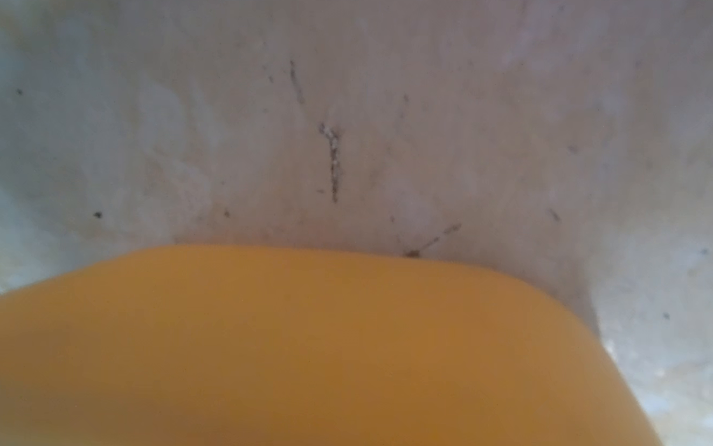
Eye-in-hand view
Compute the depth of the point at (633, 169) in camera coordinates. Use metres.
0.066 m.
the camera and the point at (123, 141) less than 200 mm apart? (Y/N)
Y.
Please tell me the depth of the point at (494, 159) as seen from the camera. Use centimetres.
7.4 cm.
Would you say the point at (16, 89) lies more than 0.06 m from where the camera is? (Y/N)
Y.
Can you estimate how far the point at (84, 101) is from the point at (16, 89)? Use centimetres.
2.0 cm.
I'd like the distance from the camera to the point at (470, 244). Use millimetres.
80 mm.
